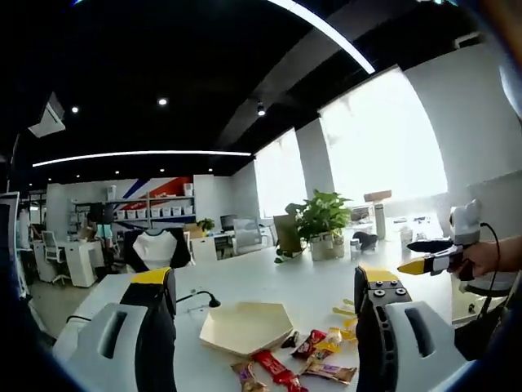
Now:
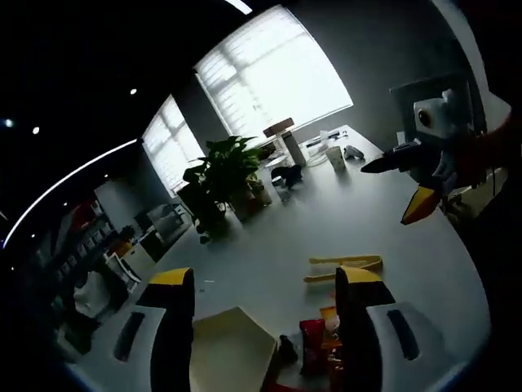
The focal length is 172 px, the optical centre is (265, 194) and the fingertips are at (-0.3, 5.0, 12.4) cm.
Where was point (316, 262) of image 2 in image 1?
[347, 303]
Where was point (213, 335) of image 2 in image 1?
[250, 313]
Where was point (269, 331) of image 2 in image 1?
[292, 323]
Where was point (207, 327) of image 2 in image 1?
[250, 308]
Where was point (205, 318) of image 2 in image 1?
[254, 302]
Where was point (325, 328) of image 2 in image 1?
[325, 338]
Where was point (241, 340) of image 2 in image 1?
[266, 323]
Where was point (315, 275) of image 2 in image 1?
[342, 309]
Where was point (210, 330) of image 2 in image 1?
[250, 310]
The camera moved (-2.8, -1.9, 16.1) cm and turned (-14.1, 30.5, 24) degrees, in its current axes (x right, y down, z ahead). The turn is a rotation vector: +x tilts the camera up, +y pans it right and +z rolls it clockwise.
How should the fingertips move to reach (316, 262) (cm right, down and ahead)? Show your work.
Same point in image 1: (347, 303)
Lens distortion: too large to triangulate
Depth ≈ 30.5 cm
Right of the camera ≈ 9.7 cm
Down from the camera ≈ 13.3 cm
From the fingertips = (right, down, depth) - fingertips = (9.7, 13.3, 30.5) - (-0.3, 5.0, 12.4) = (10.0, 8.3, 18.1) cm
If I closed now, would that point be between the fingertips? no
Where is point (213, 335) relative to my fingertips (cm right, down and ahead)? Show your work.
Same point in image 1: (250, 313)
Lens distortion: too large to triangulate
Depth ≈ 23.5 cm
Right of the camera ≈ -10.1 cm
Down from the camera ≈ 27.1 cm
From the fingertips = (right, down, depth) - fingertips = (-10.1, 27.1, 23.5) - (-0.3, 5.0, 12.4) = (-9.8, 22.1, 11.1) cm
If I closed now, would that point be between the fingertips? no
